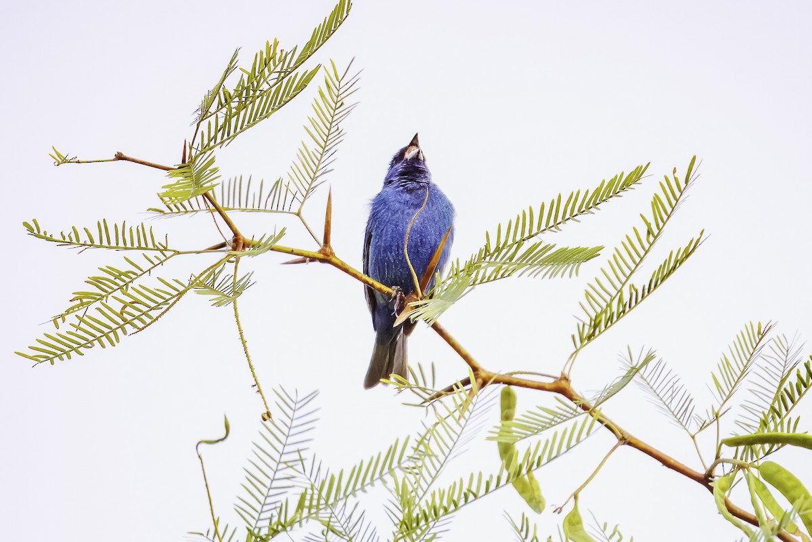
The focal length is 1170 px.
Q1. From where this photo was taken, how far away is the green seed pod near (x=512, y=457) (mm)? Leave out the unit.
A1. 545

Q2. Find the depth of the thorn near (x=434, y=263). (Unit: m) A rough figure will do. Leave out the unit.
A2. 0.56

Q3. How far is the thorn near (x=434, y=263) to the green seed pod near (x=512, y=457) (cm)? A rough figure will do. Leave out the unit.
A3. 10

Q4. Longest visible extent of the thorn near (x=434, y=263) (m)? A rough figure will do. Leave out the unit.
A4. 0.03

